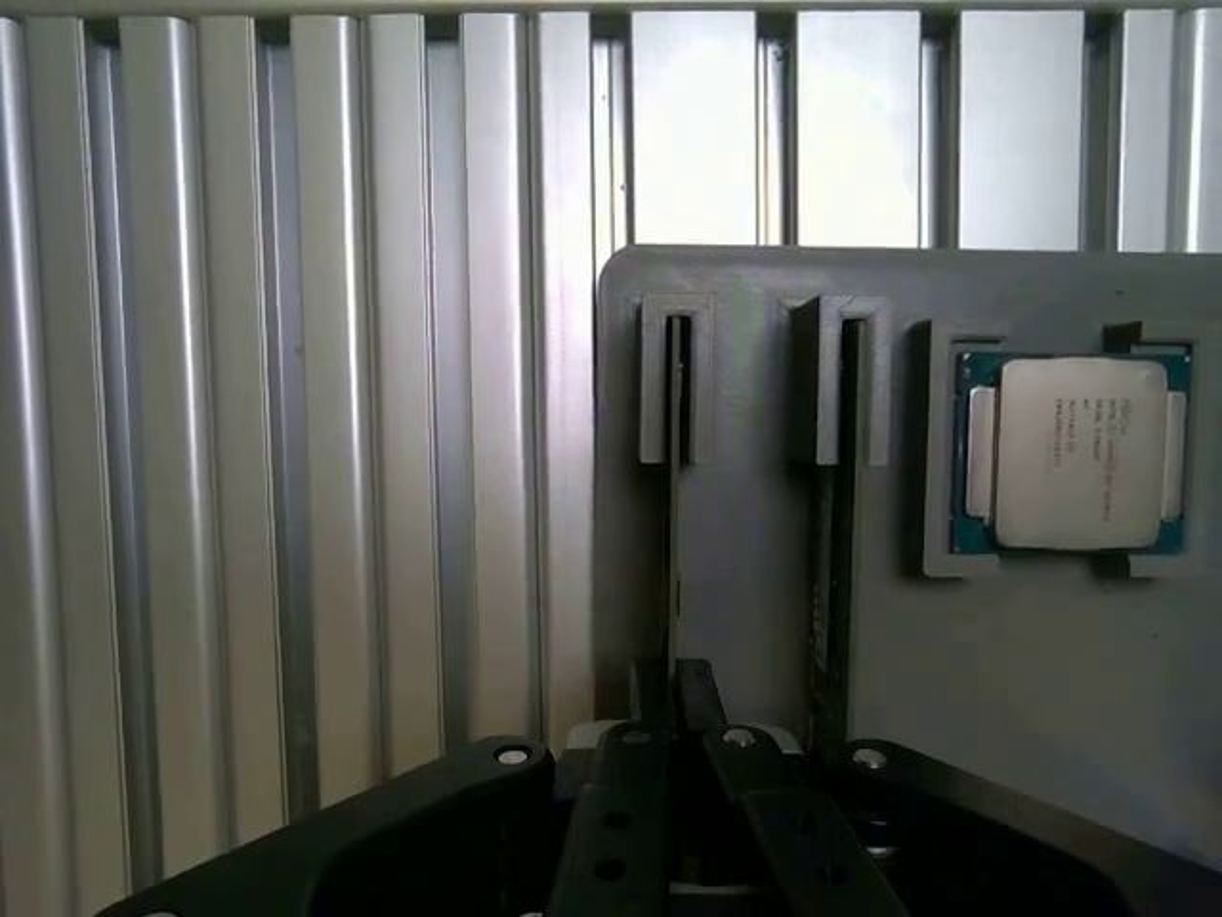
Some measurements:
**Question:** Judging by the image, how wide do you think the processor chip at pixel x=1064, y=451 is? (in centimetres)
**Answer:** I'd say 3.9 cm.

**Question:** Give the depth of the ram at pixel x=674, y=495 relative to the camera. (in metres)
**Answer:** 0.163 m.

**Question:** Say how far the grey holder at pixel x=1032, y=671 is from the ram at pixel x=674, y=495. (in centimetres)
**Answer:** Best guess: 10.1 cm.

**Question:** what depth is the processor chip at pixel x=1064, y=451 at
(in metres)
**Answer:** Depth: 0.165 m.

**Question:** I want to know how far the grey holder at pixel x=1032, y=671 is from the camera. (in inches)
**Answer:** Maybe 7.1 in.

